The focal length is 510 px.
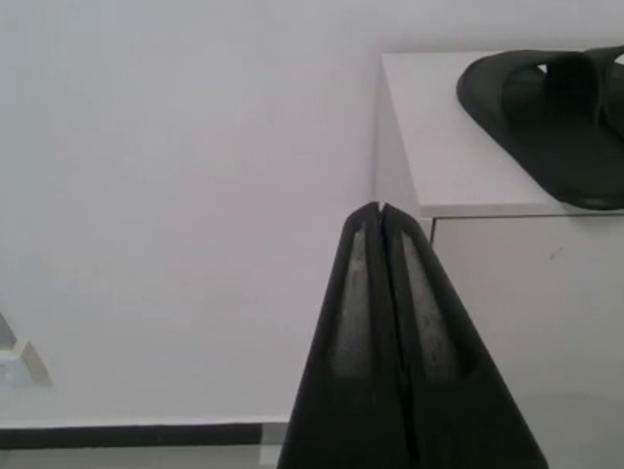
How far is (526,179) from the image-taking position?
0.942 feet

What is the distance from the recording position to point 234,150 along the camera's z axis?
21.71 inches

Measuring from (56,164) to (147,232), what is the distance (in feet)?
0.394

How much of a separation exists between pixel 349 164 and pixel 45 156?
0.324m

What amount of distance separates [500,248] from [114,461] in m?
0.819

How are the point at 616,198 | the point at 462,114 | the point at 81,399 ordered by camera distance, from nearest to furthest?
the point at 616,198 → the point at 462,114 → the point at 81,399

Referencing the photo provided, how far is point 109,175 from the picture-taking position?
0.568 metres

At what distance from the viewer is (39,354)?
747 millimetres

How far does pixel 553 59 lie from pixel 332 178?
0.937ft

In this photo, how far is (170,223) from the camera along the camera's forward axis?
0.606 metres

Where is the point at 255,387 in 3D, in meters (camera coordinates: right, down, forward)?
(-0.087, 0.239, 0.799)

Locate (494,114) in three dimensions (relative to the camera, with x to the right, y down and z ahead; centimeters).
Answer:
(11.7, -7.7, 32.2)

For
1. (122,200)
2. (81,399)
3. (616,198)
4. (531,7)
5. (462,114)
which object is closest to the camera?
(616,198)

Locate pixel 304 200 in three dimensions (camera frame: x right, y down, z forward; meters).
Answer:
(-0.008, -0.039, 0.585)

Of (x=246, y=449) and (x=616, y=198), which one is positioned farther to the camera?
(x=246, y=449)

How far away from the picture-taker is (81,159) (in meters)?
0.558

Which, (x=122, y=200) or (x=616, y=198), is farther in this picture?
(x=122, y=200)

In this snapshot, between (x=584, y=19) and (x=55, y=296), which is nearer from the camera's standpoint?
(x=584, y=19)

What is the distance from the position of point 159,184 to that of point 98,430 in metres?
0.505

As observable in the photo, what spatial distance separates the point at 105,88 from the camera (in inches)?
20.12

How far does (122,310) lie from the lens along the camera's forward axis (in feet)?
2.277

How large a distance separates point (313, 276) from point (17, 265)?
367 millimetres

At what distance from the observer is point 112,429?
0.850m
